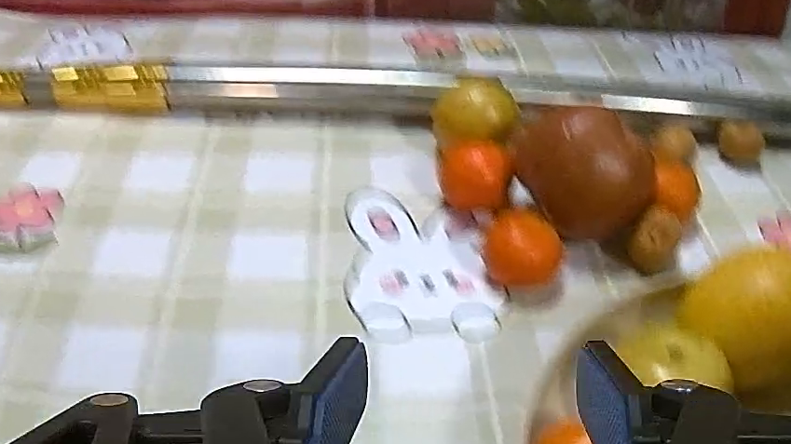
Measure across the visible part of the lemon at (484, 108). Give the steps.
True size ≈ 4.5 cm
Edge pixels: (432, 113), (517, 106)
Size in pixels = √((517 - 432)² + (113 - 106)²) = 85 px
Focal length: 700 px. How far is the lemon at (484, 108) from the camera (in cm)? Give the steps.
Depth = focal length · true size / size in pixels = 700 · 4.5 / 85 = 37.1 cm
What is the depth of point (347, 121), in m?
0.406
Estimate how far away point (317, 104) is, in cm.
40.1
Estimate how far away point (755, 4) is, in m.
0.823
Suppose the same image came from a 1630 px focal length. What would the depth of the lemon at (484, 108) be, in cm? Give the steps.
Depth = focal length · true size / size in pixels = 1630 · 4.5 / 85 = 86.3 cm
